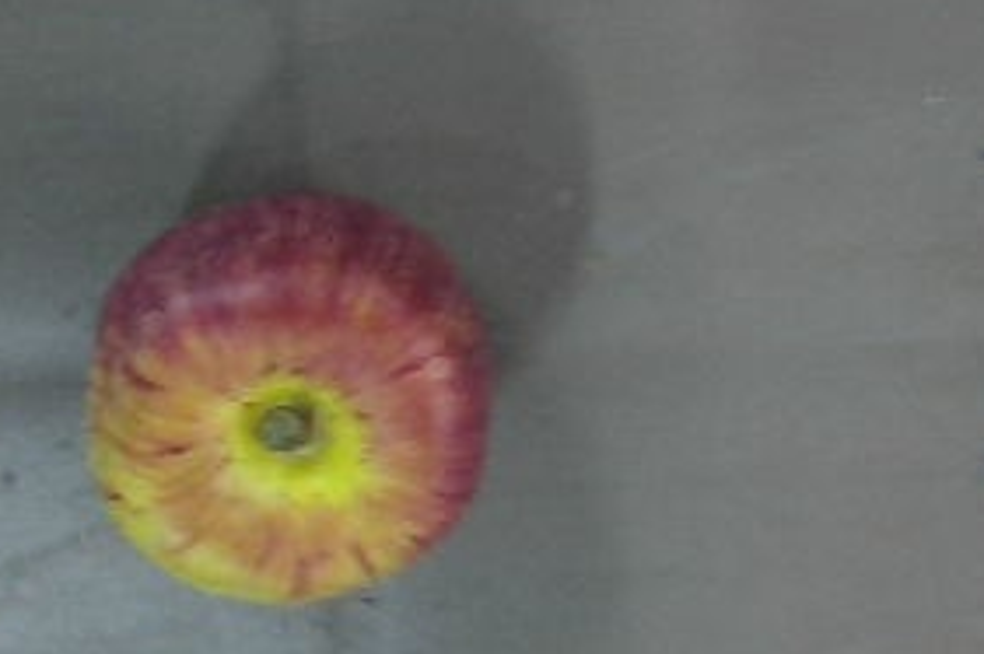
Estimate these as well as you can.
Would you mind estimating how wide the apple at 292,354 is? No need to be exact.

Roughly 6 cm.

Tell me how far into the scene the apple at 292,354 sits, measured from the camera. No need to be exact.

Roughly 26 cm.

